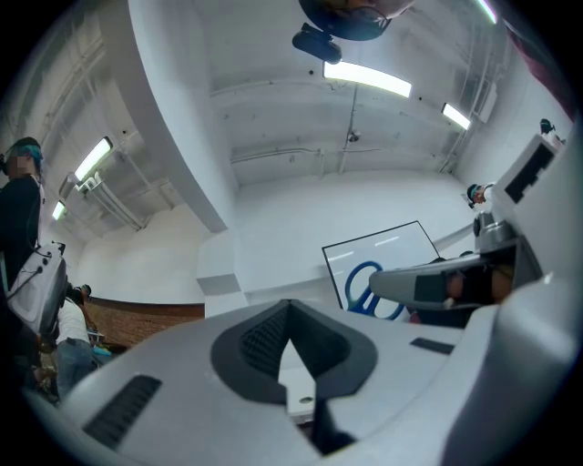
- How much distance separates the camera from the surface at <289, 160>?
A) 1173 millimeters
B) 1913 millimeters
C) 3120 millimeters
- B)
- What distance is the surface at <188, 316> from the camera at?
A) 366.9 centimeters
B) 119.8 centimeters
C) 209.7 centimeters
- B)
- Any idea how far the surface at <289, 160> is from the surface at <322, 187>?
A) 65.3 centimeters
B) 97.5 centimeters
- A)
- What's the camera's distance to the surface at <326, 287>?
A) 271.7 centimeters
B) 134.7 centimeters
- B)
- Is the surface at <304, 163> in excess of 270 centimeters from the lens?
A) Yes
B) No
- B)
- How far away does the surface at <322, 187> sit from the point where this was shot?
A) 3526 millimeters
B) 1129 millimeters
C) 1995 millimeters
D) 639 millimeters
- C)
